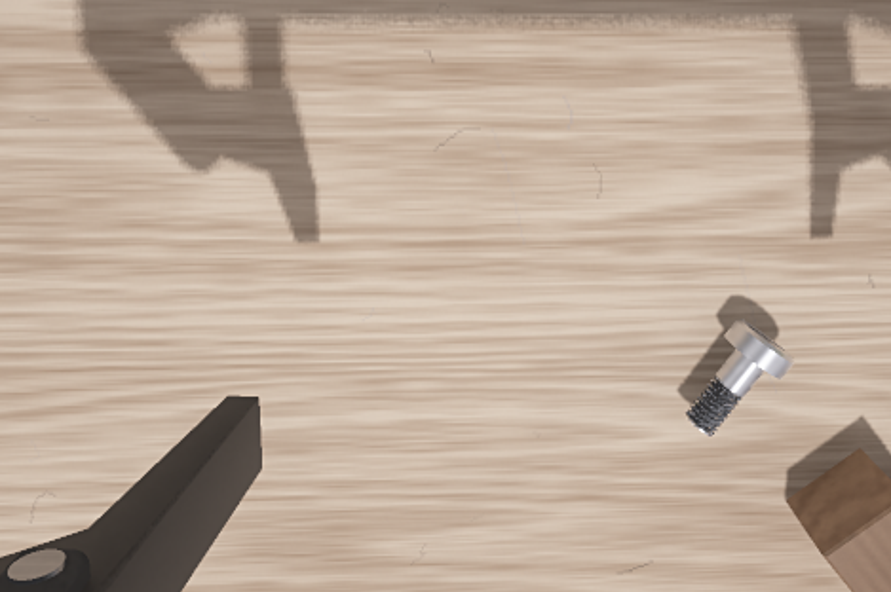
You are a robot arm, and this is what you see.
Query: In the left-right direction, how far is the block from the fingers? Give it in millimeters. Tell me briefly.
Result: Maybe 63 mm to the right.
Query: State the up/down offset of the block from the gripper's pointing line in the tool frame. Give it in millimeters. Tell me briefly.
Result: Estimate: 44 mm down.
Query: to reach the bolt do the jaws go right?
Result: Yep
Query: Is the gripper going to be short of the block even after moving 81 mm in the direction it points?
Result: Nope
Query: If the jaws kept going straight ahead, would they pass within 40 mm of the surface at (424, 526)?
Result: Nope
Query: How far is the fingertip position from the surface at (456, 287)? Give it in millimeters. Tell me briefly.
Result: I'd put it at 64 mm.
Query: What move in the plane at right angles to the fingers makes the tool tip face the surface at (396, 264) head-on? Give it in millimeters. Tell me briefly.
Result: Correction is 42 mm to the left and 14 mm up.
